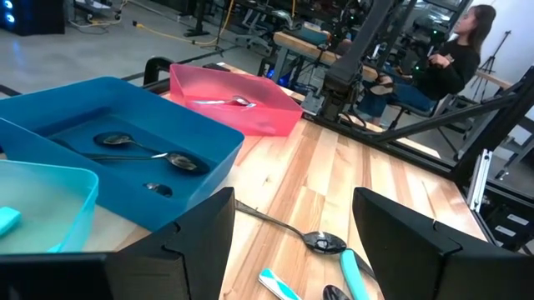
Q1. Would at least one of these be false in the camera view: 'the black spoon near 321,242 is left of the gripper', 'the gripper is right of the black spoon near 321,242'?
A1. yes

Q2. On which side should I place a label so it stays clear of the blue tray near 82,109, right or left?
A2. right

